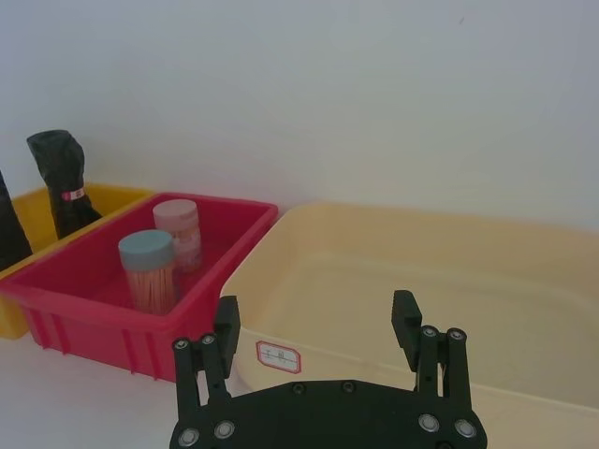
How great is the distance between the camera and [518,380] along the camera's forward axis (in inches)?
12.21

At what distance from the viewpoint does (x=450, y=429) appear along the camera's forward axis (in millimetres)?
98

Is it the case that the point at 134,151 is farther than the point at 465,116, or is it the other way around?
the point at 134,151

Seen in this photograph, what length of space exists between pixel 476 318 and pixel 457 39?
27.8 cm

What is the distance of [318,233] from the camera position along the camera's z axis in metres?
0.464

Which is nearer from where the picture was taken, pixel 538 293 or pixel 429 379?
pixel 429 379

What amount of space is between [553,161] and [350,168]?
21.2 centimetres

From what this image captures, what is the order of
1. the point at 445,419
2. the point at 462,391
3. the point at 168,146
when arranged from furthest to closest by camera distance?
the point at 168,146 → the point at 462,391 → the point at 445,419

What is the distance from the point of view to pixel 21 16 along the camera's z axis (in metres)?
0.471

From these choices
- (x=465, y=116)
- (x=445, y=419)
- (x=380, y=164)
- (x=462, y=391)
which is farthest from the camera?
(x=380, y=164)

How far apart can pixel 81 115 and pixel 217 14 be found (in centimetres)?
25.2

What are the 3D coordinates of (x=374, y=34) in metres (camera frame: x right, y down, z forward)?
(0.075, -0.194, 0.371)

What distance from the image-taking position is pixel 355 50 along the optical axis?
38.2 centimetres

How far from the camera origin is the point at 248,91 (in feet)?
1.417

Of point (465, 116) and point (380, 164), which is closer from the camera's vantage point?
point (465, 116)

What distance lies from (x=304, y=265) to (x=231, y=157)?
167 millimetres

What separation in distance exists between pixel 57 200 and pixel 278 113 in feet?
0.945

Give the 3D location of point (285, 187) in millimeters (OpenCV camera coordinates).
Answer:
(-19, -47, 470)

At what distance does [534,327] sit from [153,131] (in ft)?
1.649

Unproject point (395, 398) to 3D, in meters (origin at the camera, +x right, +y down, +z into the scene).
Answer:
(0.028, 0.052, 0.109)

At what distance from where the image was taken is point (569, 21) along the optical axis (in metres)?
0.327

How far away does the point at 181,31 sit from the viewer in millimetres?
424

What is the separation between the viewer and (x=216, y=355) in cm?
14.1
